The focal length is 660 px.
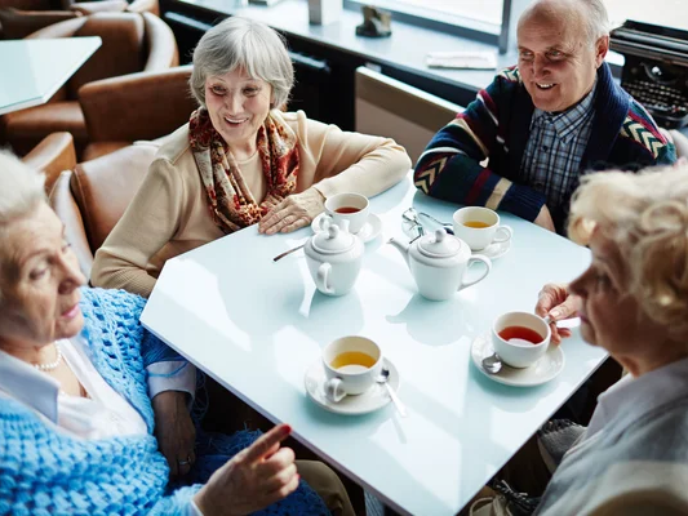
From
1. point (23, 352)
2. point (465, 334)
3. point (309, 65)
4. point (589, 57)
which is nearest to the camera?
point (23, 352)

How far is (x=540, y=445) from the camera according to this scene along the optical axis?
1.39m

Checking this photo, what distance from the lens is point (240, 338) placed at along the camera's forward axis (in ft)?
4.60

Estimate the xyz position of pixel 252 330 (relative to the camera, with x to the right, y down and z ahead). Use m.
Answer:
(-0.20, 0.16, 1.42)

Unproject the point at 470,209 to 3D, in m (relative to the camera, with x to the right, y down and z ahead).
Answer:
(0.32, -0.12, 1.66)

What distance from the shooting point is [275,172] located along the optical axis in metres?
1.93

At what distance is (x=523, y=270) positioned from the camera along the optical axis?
156 centimetres

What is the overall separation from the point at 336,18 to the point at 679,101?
6.69ft

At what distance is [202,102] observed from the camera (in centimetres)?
186

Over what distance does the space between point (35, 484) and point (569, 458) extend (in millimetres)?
851

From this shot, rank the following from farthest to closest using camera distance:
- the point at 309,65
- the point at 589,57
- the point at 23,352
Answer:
the point at 309,65
the point at 589,57
the point at 23,352

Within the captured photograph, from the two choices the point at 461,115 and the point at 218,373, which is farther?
the point at 461,115

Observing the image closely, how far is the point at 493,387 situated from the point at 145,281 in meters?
0.93

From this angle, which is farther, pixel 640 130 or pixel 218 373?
pixel 640 130

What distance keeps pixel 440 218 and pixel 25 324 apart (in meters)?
1.06

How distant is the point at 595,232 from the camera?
3.12 ft

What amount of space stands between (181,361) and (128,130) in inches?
69.8

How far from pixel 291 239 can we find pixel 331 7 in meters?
2.26

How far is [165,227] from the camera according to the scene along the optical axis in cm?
176

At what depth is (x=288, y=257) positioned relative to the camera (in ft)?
5.42

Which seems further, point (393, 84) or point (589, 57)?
point (393, 84)

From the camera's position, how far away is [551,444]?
4.46ft

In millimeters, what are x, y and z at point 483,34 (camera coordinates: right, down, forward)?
(669, -1075, 3156)
